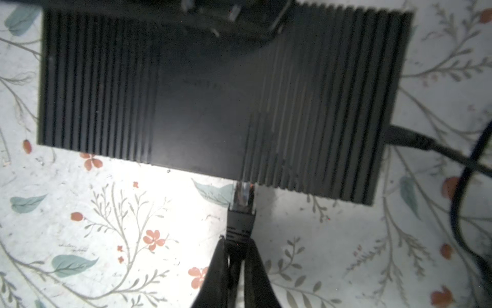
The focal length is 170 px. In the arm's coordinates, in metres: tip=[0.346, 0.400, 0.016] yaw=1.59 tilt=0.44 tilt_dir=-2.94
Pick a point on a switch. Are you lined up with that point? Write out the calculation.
Switch: at (202, 93)
Spot straight below the gripper: (235, 244)
Error right in the image ≈ -0.012 m
Error up in the image ≈ 0.073 m
Image right, in the arm's axes = (cos(yaw), sin(yaw)) = (cos(1.59), sin(1.59)) = (-0.019, 1.000)
Image up, in the arm's axes = (-sin(yaw), cos(yaw)) = (-1.000, -0.019)
Move = error right × image right + error up × image up = -0.012 × (-0.019, 1.000) + 0.073 × (-1.000, -0.019) = (-0.073, -0.013) m
Target = tip + move = (0.346, 0.400) + (-0.073, -0.013) = (0.273, 0.387) m
Distance to move = √((-0.073)² + (-0.013)²) = 0.074 m
Lined up (within 0.02 m)? 0.074 ≥ 0.02, so no
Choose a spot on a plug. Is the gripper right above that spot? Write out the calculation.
Plug: at (240, 202)
Spot straight below the gripper: (235, 244)
Error right in the image ≈ 0.004 m
Error up in the image ≈ 0.028 m
Image right, in the arm's axes = (cos(yaw), sin(yaw)) = (cos(1.59), sin(1.59)) = (-0.019, 1.000)
Image up, in the arm's axes = (-sin(yaw), cos(yaw)) = (-1.000, -0.019)
Move = error right × image right + error up × image up = 0.004 × (-0.019, 1.000) + 0.028 × (-1.000, -0.019) = (-0.028, 0.003) m
Target = tip + move = (0.346, 0.400) + (-0.028, 0.003) = (0.318, 0.403) m
Distance to move = √((-0.028)² + 0.003²) = 0.028 m
Lined up (within 0.02 m)? 0.028 ≥ 0.02, so no
